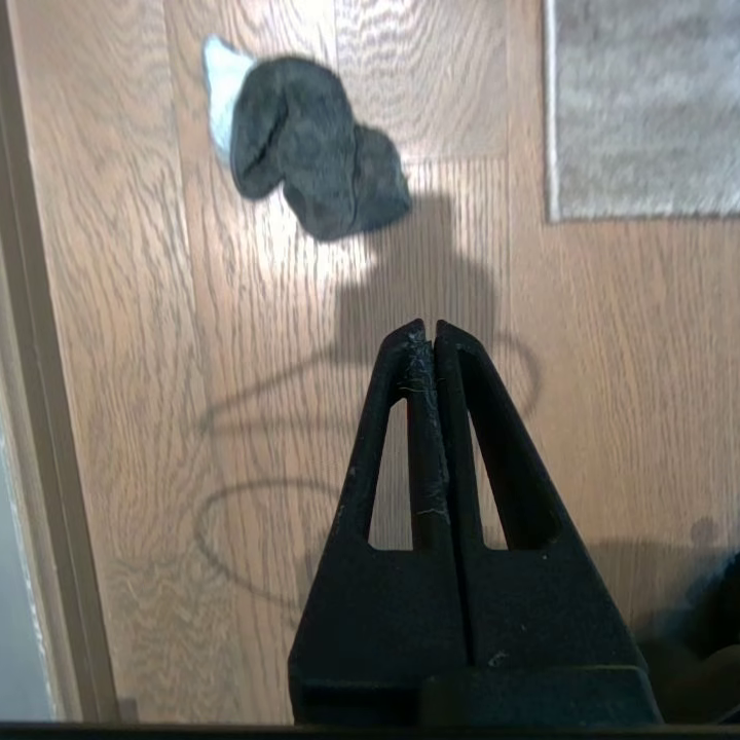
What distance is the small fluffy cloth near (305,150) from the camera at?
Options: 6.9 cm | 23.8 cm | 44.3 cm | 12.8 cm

44.3 cm

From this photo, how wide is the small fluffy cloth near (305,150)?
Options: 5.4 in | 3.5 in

5.4 in

